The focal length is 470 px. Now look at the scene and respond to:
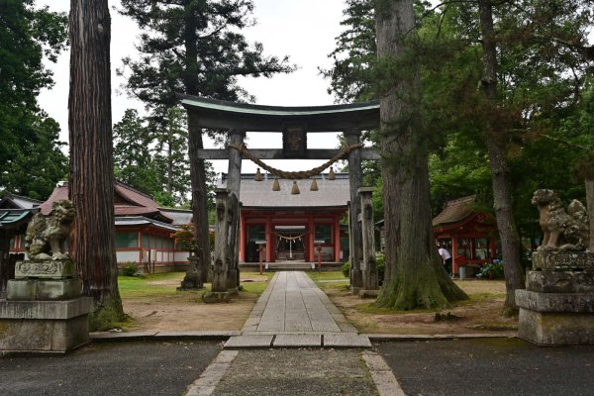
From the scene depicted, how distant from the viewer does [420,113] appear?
6.82 m

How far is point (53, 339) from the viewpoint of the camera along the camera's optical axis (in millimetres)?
5156

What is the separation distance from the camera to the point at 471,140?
994 cm

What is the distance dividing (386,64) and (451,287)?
16.9 feet

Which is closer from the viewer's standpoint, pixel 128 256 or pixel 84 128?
pixel 84 128

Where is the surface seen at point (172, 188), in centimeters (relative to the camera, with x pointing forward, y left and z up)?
(4194, 1114, 84)

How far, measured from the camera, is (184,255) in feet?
106

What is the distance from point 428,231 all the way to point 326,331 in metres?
3.90

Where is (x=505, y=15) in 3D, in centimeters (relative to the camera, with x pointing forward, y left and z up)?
(1029, -458, 402)

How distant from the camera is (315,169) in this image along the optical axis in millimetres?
12438

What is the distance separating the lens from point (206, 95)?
59.0ft

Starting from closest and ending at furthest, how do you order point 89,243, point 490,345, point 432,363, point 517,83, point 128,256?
point 432,363, point 490,345, point 89,243, point 517,83, point 128,256

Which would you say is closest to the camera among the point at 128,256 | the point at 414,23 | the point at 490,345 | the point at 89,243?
the point at 490,345

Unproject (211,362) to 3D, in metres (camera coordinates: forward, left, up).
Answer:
(4.66, 0.85, -1.64)

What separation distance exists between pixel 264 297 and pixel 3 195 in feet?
60.4

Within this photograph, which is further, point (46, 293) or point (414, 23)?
point (414, 23)

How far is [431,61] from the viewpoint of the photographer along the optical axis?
21.9 feet

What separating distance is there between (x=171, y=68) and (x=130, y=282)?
8510 mm

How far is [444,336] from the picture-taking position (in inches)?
227

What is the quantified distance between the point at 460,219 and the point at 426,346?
13785 mm

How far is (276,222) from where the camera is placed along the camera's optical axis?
1160 inches

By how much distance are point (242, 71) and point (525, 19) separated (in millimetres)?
12186
